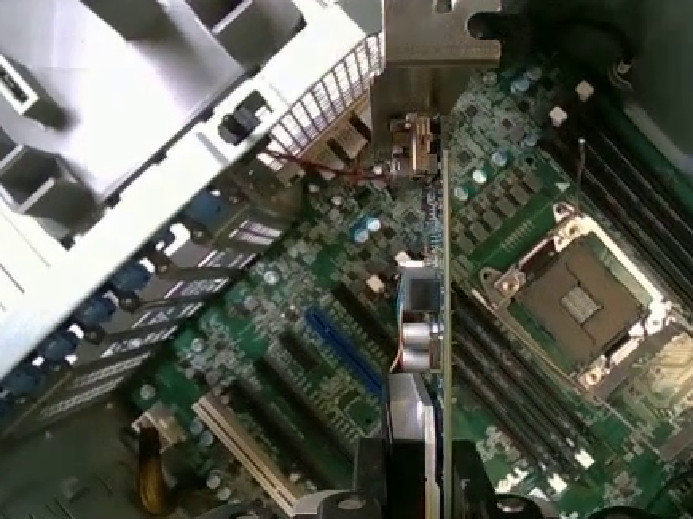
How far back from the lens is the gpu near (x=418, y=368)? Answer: 6 inches
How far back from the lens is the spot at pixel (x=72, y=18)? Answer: 15 inches
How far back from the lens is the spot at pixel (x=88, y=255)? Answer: 9 inches
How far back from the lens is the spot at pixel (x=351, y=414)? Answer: 14 inches
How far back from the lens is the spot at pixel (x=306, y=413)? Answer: 14 inches
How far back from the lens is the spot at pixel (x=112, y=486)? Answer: 12 inches
